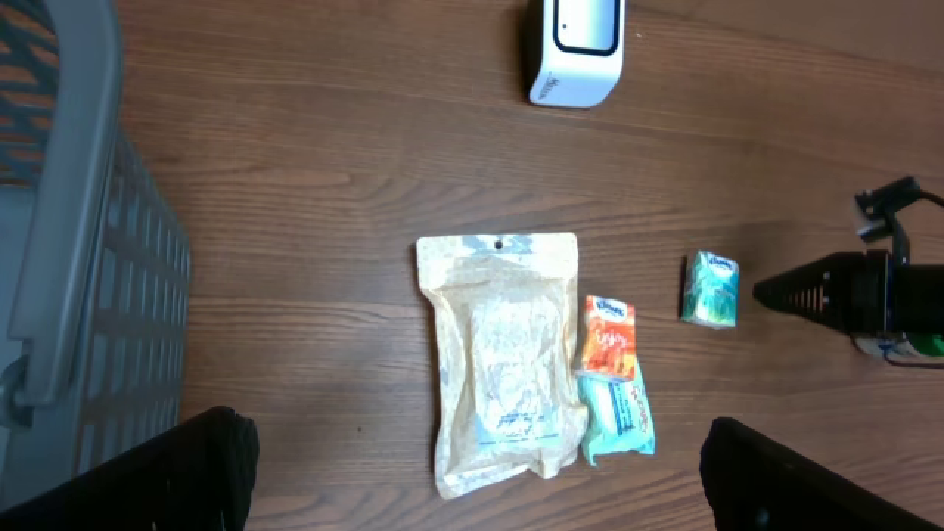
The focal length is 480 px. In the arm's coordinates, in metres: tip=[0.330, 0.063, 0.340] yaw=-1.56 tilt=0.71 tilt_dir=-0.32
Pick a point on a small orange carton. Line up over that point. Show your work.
Small orange carton: at (608, 359)
Where the gripper would land: (364, 381)
Gap right in the image ~ 0.212 m
Gap up in the image ~ 0.022 m
Image right, in the arm's axes = (cos(yaw), sin(yaw)) = (cos(-1.56), sin(-1.56)) = (0.011, -1.000)
Image up, in the arm's axes = (-sin(yaw), cos(yaw)) = (1.000, 0.011)
Move = gap right * image right + gap up * image up = 0.212 * (0.011, -1.000) + 0.022 * (1.000, 0.011) = (0.024, -0.212) m
Target = tip + move = (0.330, 0.063) + (0.024, -0.212) = (0.354, -0.149) m
Distance to move = sqrt(0.024**2 + (-0.212)**2) = 0.213 m
Lined up before moving (within 0.02 m)? 0.213 >= 0.02, so no
